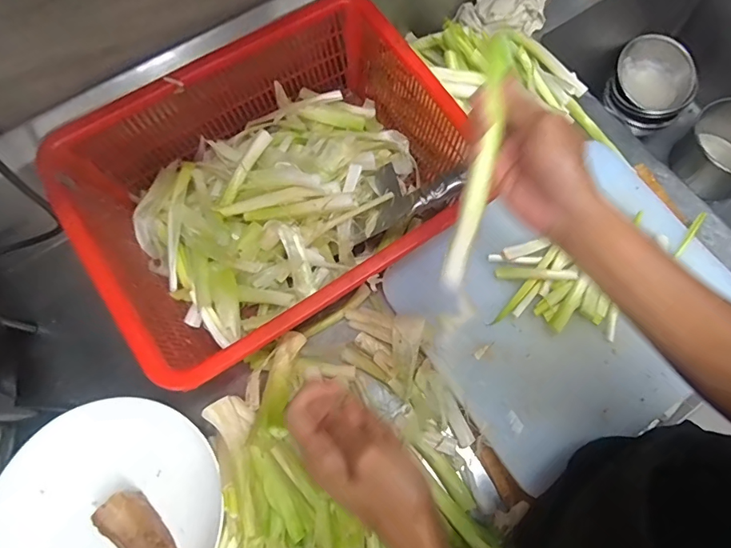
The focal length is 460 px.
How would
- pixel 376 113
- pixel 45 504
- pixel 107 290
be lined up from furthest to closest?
1. pixel 376 113
2. pixel 45 504
3. pixel 107 290

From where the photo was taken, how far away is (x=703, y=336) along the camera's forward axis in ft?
1.029

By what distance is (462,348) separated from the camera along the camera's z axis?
55.1 centimetres

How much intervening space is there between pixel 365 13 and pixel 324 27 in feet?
0.204

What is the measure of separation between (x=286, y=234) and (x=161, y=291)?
170 mm

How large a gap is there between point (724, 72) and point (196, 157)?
1127 mm

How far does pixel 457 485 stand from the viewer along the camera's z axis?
517 mm

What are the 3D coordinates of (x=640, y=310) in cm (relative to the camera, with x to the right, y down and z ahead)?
(21.0, 2.8, 32.9)

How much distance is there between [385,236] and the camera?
616mm

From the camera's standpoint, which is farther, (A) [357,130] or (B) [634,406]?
(A) [357,130]

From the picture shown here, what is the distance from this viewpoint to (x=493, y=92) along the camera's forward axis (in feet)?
1.148

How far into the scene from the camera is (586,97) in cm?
67.7

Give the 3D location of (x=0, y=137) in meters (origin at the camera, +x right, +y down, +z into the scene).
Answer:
(-0.401, -0.150, 0.561)

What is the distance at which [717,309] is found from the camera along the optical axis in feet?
1.021

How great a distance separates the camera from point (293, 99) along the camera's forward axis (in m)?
0.675

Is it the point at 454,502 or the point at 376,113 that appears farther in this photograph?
the point at 376,113

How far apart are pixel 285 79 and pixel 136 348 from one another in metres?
0.404

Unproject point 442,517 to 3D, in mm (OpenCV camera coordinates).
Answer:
(90, 277, 506)

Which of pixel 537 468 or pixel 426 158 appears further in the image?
pixel 426 158

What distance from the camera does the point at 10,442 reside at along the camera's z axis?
562mm

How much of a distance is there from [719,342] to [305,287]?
0.413m

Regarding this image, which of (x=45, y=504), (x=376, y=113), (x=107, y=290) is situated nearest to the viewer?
(x=107, y=290)

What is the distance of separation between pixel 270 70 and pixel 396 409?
18.80 inches
